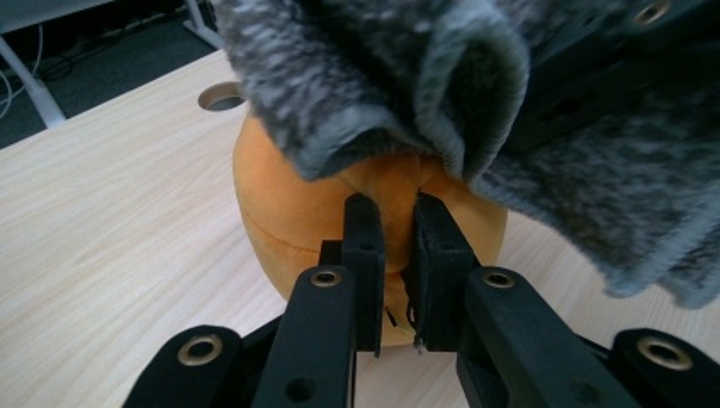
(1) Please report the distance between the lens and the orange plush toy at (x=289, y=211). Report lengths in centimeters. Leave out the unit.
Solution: 10.8
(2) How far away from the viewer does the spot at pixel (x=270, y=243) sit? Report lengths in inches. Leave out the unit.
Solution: 4.8
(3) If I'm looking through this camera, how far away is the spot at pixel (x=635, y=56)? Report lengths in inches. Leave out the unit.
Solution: 2.9
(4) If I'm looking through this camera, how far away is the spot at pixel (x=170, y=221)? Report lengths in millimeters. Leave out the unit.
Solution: 253
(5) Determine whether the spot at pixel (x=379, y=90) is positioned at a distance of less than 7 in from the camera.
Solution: Yes
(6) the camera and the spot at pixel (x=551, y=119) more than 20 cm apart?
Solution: No
